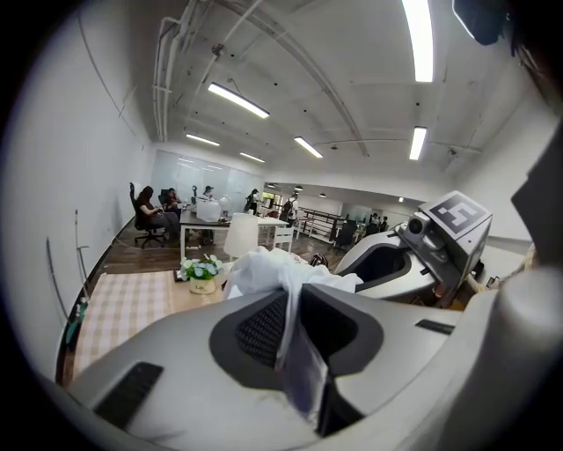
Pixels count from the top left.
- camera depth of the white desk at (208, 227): 1.61 metres
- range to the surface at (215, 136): 4.35 metres
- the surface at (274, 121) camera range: 3.49 metres
